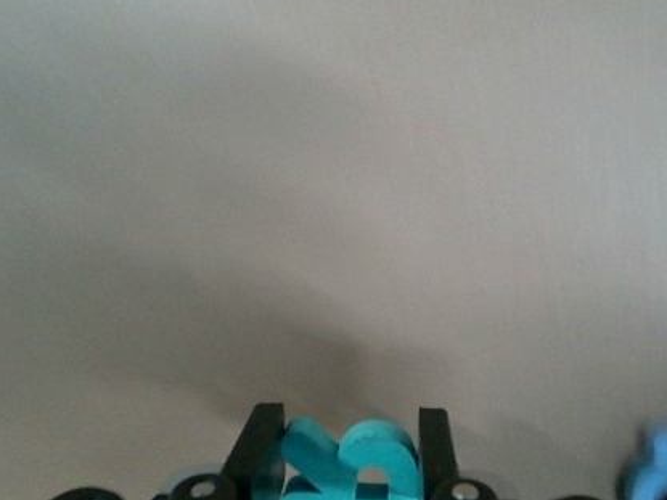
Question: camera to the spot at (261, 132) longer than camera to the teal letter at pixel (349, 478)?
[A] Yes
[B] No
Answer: A

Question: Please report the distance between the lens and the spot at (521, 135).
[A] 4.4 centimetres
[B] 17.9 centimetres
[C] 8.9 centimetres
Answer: B

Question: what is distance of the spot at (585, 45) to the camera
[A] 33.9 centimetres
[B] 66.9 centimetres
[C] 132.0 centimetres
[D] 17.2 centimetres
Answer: D

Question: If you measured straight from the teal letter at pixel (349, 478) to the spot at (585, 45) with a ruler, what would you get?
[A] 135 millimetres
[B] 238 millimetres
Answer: A

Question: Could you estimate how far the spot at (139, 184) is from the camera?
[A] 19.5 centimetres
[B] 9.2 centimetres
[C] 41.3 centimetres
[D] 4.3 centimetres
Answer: A

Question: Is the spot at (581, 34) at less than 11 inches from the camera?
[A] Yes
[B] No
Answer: A

